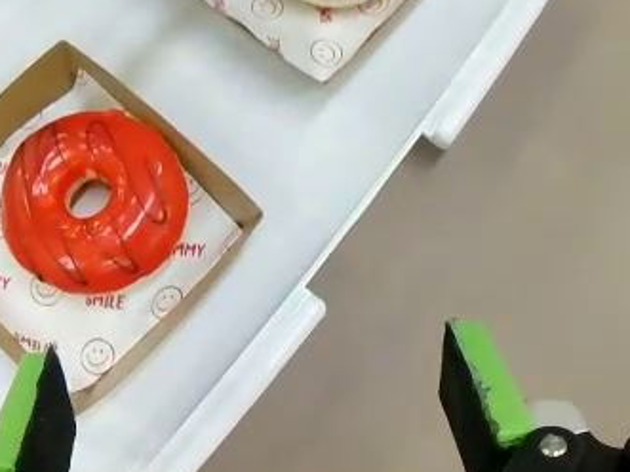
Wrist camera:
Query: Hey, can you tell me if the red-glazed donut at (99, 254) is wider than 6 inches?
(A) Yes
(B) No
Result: (B)
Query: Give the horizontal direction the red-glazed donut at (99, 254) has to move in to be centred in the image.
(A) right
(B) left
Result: (A)
